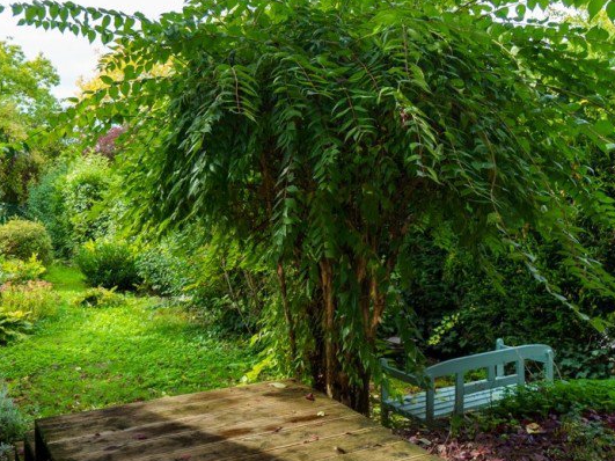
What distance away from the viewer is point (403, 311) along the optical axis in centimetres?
320

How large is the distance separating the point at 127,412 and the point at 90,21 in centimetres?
197

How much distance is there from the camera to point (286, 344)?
12.5ft

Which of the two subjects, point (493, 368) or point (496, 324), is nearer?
point (493, 368)

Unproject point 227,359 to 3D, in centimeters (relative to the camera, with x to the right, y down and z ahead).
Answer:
(-88, 139, 673)

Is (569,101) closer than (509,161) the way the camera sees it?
No

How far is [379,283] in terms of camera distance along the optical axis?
3.07m

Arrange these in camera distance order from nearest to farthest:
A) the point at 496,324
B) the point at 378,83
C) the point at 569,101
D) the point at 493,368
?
the point at 378,83 < the point at 569,101 < the point at 493,368 < the point at 496,324

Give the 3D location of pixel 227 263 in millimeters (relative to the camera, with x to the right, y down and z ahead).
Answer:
(-513, 207, 3910)

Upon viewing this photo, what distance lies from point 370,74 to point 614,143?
982mm

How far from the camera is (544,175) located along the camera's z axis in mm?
2805

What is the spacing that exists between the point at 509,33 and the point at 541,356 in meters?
2.90

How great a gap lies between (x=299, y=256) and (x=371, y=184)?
77cm

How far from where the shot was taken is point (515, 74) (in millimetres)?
2721

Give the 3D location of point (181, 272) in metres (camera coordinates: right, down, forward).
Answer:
(-1.69, 0.56, 8.15)

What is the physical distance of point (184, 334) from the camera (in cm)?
781

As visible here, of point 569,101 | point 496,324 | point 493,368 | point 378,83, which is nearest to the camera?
point 378,83

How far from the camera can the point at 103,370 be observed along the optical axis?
6352 millimetres

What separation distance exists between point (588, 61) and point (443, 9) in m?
0.73

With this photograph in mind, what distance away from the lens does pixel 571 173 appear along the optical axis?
121 inches

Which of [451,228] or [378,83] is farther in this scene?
[451,228]

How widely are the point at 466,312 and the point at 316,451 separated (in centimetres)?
452

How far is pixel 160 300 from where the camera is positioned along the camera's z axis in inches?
364
